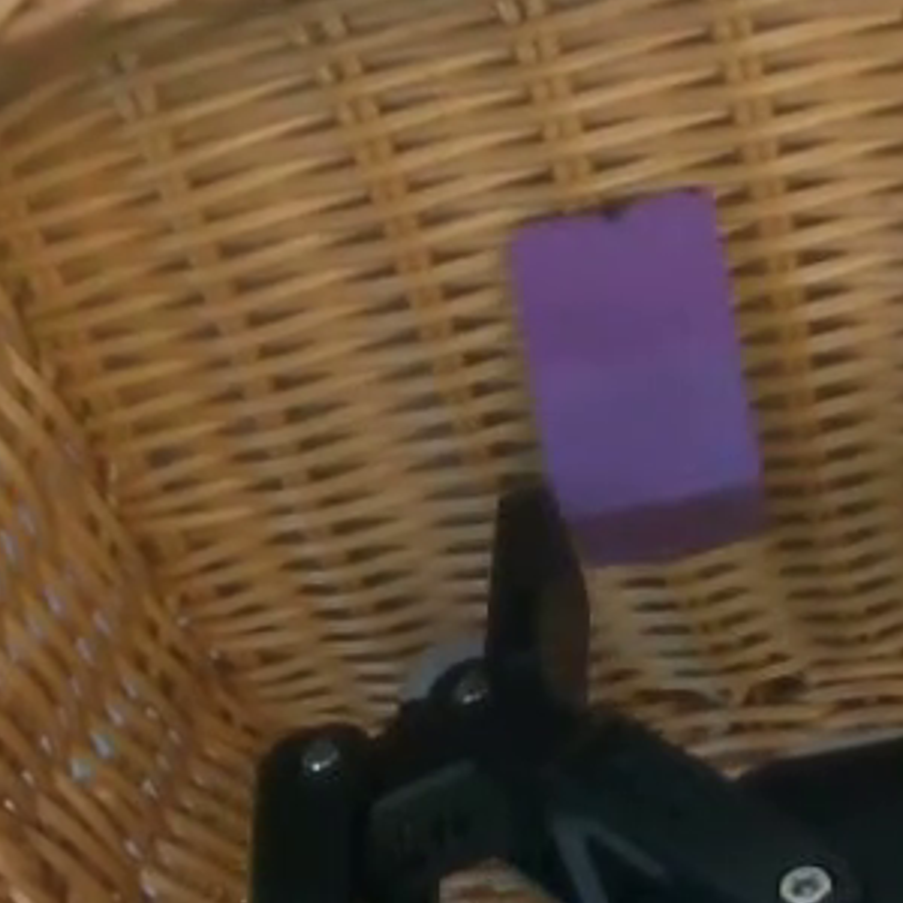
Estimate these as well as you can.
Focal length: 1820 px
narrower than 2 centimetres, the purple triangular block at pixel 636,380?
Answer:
nope
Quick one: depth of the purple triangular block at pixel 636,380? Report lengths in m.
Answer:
0.261 metres
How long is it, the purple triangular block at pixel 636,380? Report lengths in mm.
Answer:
54 millimetres
